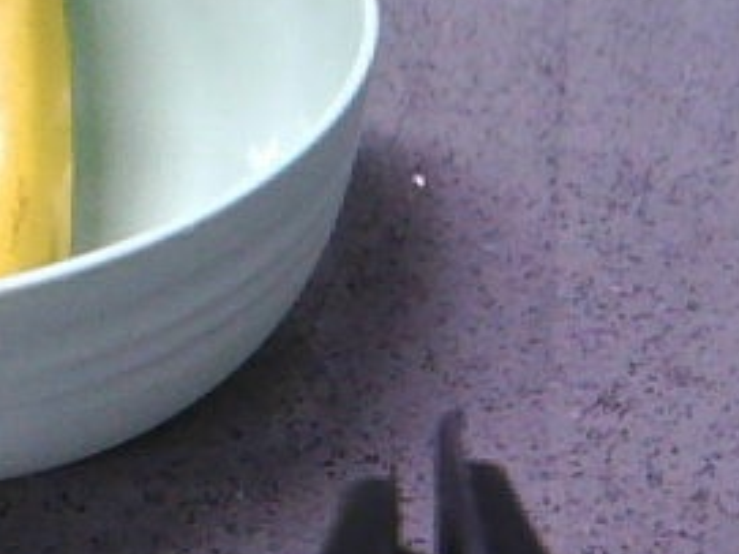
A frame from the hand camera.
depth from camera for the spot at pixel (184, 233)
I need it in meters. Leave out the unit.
0.247

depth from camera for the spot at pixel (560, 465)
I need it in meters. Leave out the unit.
0.330

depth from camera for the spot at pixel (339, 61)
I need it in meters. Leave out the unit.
0.328

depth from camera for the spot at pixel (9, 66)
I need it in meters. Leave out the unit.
0.345

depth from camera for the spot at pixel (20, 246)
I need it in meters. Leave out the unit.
0.333

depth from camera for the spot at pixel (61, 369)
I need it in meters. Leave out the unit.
0.258

